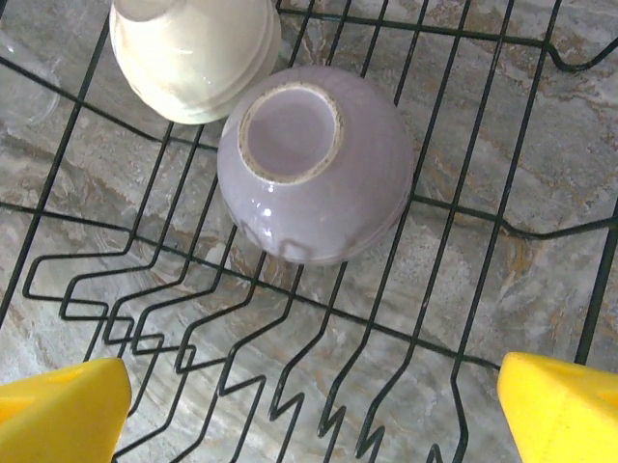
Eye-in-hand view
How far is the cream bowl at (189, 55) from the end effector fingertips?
around 197mm

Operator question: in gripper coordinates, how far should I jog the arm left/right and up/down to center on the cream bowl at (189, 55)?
left 70mm; up 72mm

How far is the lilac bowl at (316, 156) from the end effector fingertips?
around 103mm

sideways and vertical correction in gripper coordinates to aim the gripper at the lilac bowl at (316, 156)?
right 2mm; up 30mm

